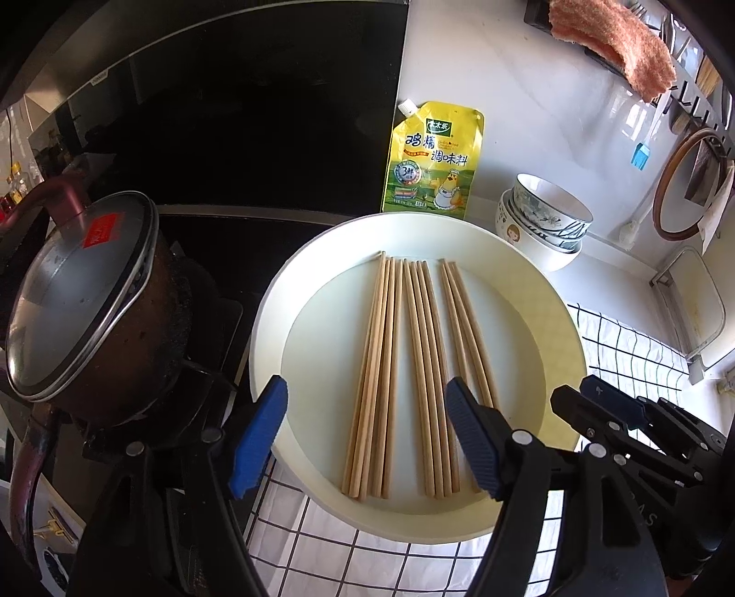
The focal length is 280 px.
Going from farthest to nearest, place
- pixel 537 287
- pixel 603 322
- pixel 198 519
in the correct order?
1. pixel 603 322
2. pixel 537 287
3. pixel 198 519

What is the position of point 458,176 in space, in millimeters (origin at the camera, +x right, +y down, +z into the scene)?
(127, -184, 349)

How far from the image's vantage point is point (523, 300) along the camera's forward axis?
0.917 ft

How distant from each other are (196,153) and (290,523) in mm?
448

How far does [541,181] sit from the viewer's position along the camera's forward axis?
1.030 feet

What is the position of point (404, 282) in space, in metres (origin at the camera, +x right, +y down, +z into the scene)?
(0.039, -0.027, 0.294)

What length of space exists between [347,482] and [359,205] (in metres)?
0.315

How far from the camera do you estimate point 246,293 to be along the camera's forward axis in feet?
0.977

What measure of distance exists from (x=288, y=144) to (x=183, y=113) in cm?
16.6

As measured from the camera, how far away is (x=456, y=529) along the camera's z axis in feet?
0.450

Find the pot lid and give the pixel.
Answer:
(78, 294)

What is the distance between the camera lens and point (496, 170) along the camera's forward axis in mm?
350

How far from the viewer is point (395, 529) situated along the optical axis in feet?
0.440

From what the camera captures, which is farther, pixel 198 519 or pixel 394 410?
pixel 394 410

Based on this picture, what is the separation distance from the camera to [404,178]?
14.05 inches

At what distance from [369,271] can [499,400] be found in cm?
18.6

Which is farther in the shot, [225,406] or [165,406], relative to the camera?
[225,406]

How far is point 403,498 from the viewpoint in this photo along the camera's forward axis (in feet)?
0.598
